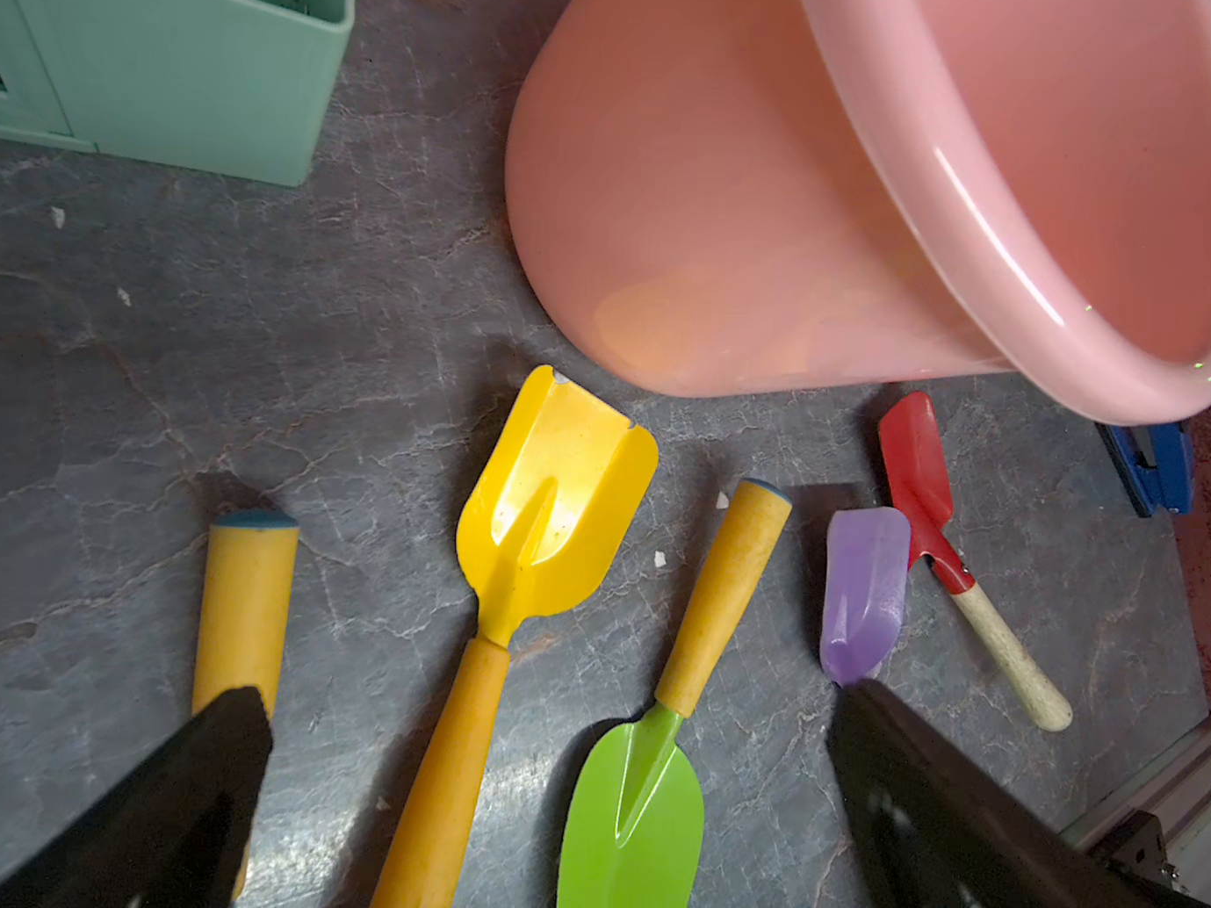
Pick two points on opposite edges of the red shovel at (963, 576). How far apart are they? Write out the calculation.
Real span ≈ 18.4 cm
Endpoints: (889, 412), (1017, 695)
Apparent span = √((1017 − 889)² + (695 − 412)²) = 311 px
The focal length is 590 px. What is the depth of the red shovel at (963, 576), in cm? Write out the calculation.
Depth = focal length × real span ÷ apparent span = 590 × 18.4 ÷ 311 = 34.9 cm
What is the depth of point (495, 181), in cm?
26.7
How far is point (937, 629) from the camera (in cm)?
37.9
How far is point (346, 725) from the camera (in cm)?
20.6
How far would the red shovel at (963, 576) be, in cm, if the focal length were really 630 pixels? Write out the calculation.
Depth = focal length × real span ÷ apparent span = 630 × 18.4 ÷ 311 = 37.3 cm
